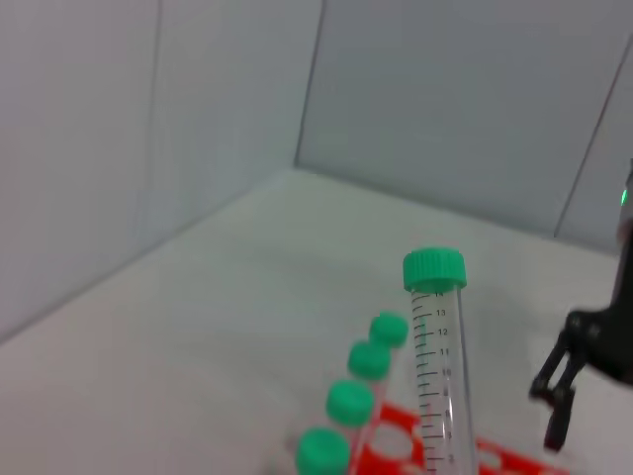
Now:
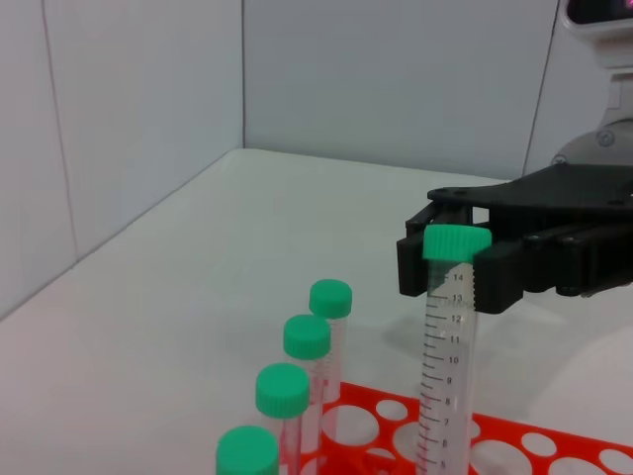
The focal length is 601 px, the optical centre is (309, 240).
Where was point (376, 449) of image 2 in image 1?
[409, 464]
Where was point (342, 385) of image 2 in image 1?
[384, 405]
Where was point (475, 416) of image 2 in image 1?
[496, 450]
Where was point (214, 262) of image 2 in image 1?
[265, 272]
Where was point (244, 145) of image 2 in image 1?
[296, 162]
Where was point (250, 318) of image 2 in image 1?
[296, 329]
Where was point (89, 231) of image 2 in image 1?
[158, 227]
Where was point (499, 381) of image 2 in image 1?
[515, 422]
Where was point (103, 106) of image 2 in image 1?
[189, 118]
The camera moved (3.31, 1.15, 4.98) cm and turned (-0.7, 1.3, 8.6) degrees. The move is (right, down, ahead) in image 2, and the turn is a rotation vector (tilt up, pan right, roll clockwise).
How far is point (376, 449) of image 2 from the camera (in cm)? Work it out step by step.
In image 1: (409, 464)
Lens distortion: small
Without the rotation = (409, 464) rotated by (0.7, -1.3, -8.6) degrees = (426, 439)
Parallax in x = 426 − 376 = 50 px
Pixels from centre = 426 − 309 = 117 px
Depth = (focal length × move right − pixels from centre × move ahead) / parallax = (601 × 3.31 − 117 × 4.98) / 50 = (1989.31 − 582.66) / 50 = 1406.65 / 50 = 28.1 cm
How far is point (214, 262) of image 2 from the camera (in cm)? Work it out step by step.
In image 1: (265, 272)
Lens distortion: small
Without the rotation = (265, 272) rotated by (0.7, -1.3, -8.6) degrees = (256, 272)
Parallax in x = 256 − 214 = 42 px
Pixels from centre = 256 − 309 = -53 px
Depth = (focal length × move right − pixels from centre × move ahead) / parallax = (601 × 3.31 − (-53) × 4.98) / 42 = (1989.31 − (-263.94)) / 42 = 2253.25 / 42 = 53.6 cm
